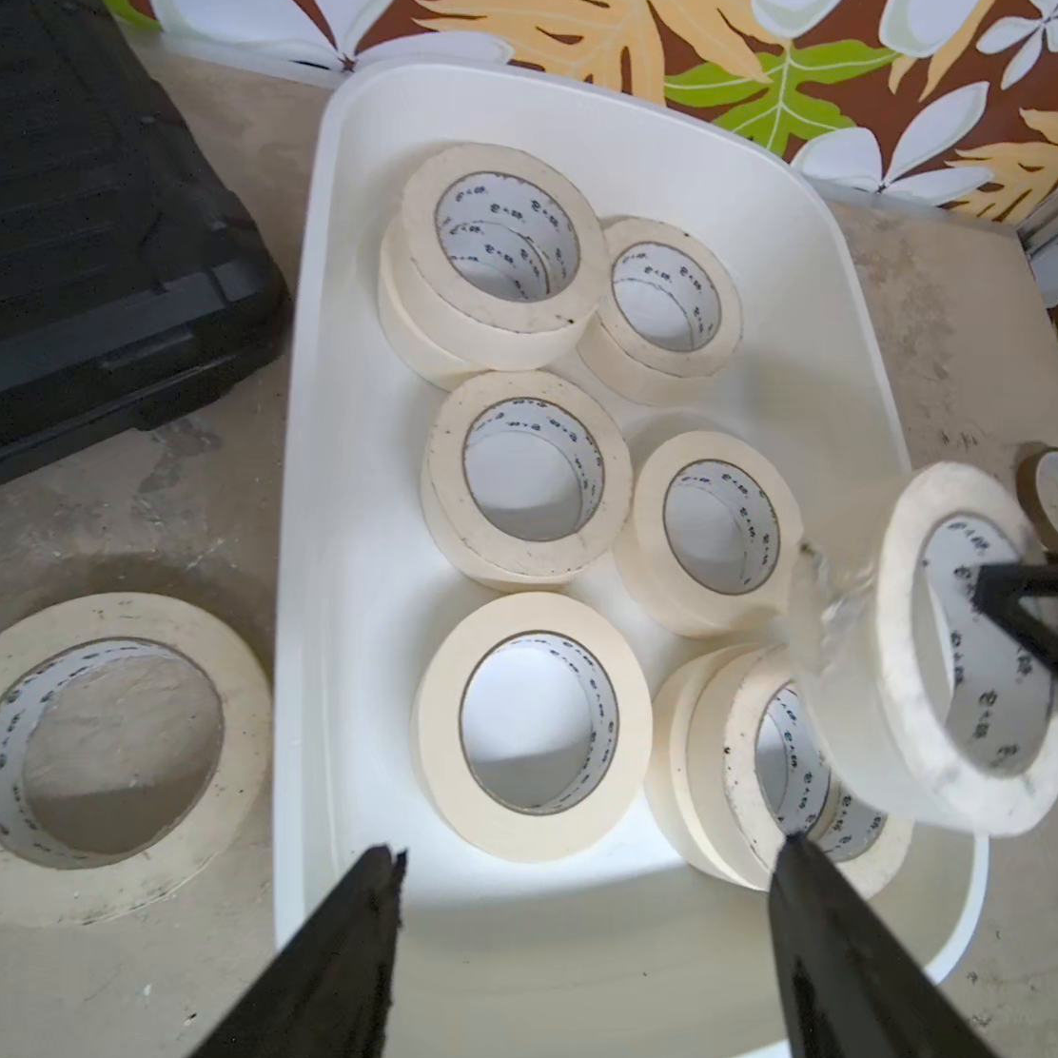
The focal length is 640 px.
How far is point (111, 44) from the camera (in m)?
0.300
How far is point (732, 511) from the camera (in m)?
0.429
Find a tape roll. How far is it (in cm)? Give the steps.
Position in the image: (32, 880)
Edges: (32, 614), (151, 901)
Apparent span = √((151 - 32)² + (901 - 614)²) = 311 px
Actual span ≈ 11.5 cm
Distance from the camera = focal length × actual span / apparent span = 640 × 11.5 / 311 = 23.7 cm
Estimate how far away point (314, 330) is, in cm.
27.2
